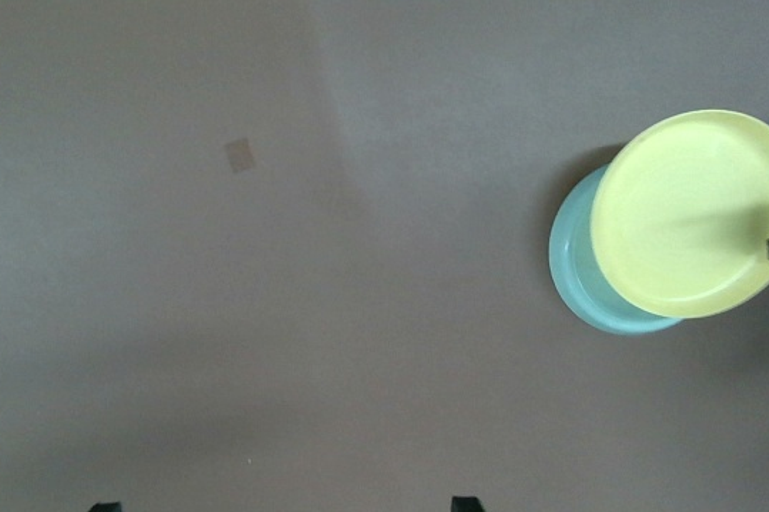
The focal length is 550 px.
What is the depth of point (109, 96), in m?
0.533
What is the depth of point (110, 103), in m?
0.534
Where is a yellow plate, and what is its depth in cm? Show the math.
Location: (684, 216)
Opposite edges: (684, 114), (684, 317)
Span in the image = 317 − 114 = 203 px
True span ≈ 16.5 cm
Depth = focal length × true span / span in the image = 550 × 16.5 / 203 = 44.7 cm
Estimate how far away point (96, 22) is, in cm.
52.2
